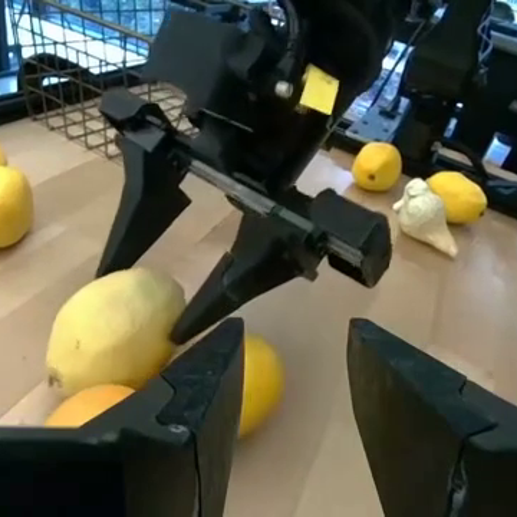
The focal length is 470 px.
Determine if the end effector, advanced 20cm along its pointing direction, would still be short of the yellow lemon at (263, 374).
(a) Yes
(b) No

(b)

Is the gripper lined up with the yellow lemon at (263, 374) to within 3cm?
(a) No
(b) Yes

(a)

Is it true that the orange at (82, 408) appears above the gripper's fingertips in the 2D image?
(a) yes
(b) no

(b)

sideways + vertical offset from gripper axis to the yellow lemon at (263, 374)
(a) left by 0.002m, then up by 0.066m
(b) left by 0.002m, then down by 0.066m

(b)

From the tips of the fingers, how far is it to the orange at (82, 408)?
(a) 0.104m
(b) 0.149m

(a)

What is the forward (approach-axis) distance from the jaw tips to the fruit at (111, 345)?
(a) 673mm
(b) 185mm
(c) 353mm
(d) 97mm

(d)

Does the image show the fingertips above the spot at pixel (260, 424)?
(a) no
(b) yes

(b)

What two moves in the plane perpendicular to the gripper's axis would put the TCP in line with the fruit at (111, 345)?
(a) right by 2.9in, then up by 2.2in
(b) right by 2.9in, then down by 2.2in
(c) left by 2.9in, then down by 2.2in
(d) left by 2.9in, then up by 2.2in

(c)

